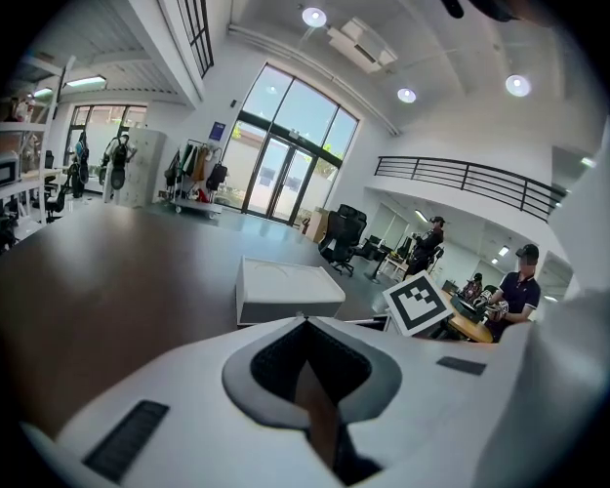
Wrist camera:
**Question:** Determine whether pixel (x=300, y=142) is positioned at a distance of less than 2m from the camera.
**Answer:** no

**Question:** Is it the case that pixel (x=292, y=132) is closer to the camera than pixel (x=260, y=252)?
**Answer:** no

**Question:** What's the camera depth reading for pixel (x=399, y=127)?
**Answer:** 4.18m

**Question:** Depth reading at pixel (x=262, y=155)?
**Answer:** 3.80m

**Question:** Along the viewing direction, how far away is pixel (x=223, y=158)?
**Answer:** 3.40m

**Question:** I'd like the distance from the camera to pixel (x=243, y=135).
**Answer:** 3.34m

**Question:** How much distance lies between pixel (x=260, y=252) and pixel (x=292, y=132), point to point?
**Answer:** 4.67m

